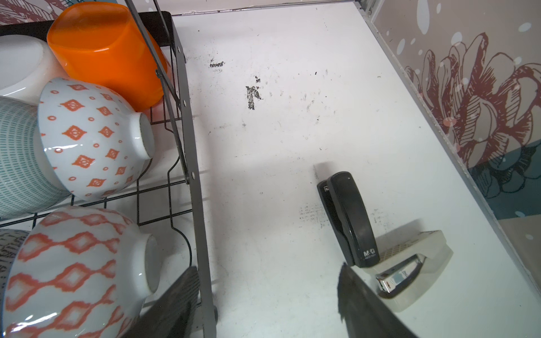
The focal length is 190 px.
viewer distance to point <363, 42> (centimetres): 39
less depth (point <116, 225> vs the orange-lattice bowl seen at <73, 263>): orange-lattice bowl seen at <73, 263>
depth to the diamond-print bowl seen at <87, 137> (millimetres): 158
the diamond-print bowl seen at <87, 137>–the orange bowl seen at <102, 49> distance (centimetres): 11
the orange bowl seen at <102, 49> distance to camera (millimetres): 204
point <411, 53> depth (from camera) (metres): 0.41
